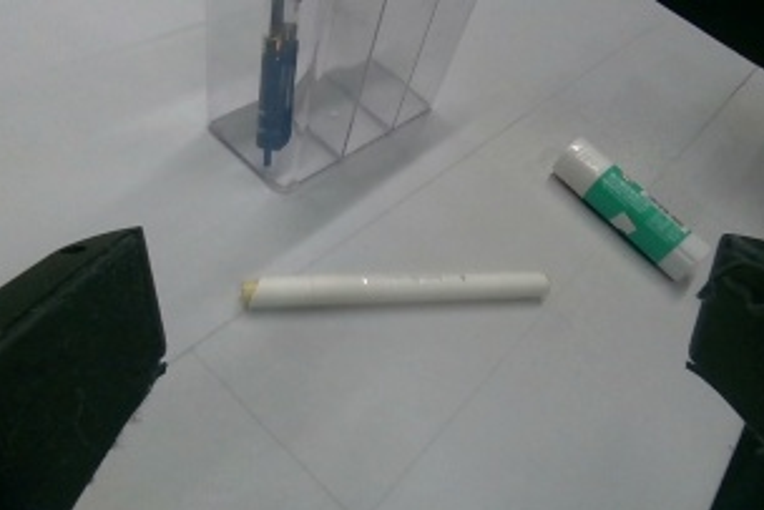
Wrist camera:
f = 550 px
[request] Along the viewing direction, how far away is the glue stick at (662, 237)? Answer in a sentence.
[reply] As far as I can tell, the glue stick at (662, 237) is 29.7 centimetres from the camera.
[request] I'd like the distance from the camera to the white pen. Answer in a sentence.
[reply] The scene depth at the white pen is 23.2 centimetres.
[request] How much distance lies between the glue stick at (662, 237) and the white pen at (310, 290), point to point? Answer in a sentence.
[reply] The distance separating the glue stick at (662, 237) and the white pen at (310, 290) is roughly 19.6 centimetres.
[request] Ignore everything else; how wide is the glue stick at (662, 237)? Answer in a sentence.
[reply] Edge to edge, the glue stick at (662, 237) spans 2.2 centimetres.
